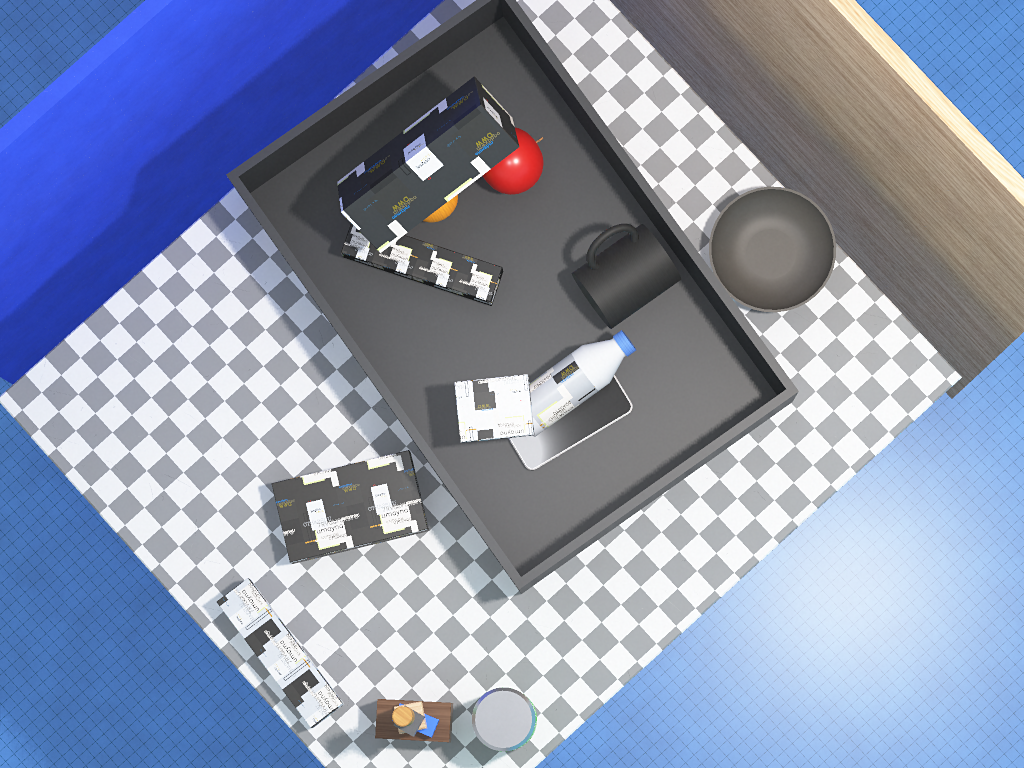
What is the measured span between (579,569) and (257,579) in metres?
0.387

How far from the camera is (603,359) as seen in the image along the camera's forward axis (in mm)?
3672

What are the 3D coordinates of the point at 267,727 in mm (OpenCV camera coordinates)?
(-345, 485, 4379)

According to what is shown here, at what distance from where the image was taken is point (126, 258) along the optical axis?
13.877 ft

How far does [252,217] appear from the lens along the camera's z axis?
3781 mm

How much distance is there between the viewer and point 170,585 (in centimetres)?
373.3

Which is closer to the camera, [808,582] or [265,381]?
[265,381]

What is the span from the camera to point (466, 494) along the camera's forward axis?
3.733m

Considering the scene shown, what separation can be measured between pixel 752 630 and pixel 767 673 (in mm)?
64

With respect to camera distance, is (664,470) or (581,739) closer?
(664,470)

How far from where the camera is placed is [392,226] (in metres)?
3.648

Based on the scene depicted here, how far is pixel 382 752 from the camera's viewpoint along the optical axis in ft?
12.153

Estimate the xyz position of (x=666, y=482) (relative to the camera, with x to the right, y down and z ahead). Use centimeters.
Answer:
(18.0, 11.5, 361.1)

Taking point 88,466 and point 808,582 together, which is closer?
point 88,466

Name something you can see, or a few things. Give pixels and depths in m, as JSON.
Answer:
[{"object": "box", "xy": [280, 653], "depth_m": 3.683}, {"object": "mug", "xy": [625, 273], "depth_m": 3.675}]

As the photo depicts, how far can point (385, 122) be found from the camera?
12.423 feet

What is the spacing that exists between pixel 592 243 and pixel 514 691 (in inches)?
21.06

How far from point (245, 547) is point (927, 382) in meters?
0.845
